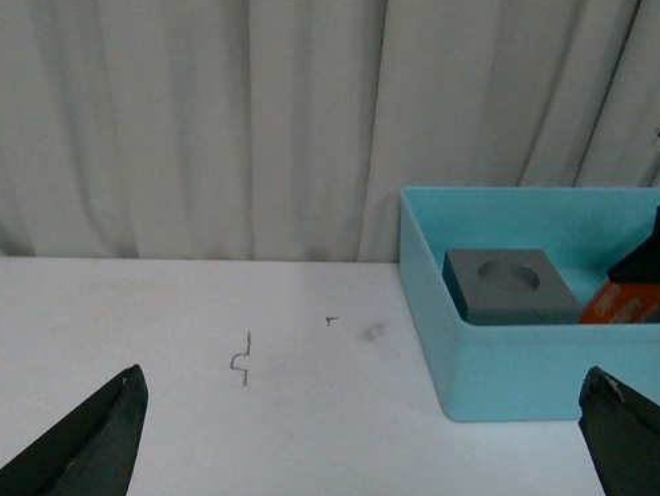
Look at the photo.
Depth ordering question: the spot at pixel <464, 465> in front of the spot at pixel <368, 60> relative to the camera? (yes/no) yes
Say how far the spot at pixel <315, 245> is from the spot at pixel <56, 181>. Answer in a sentence. I get 285 mm.
So how far away from us is the spot at pixel <183, 111> in this picture? Tell me briefly. Somewhere near 508 mm.
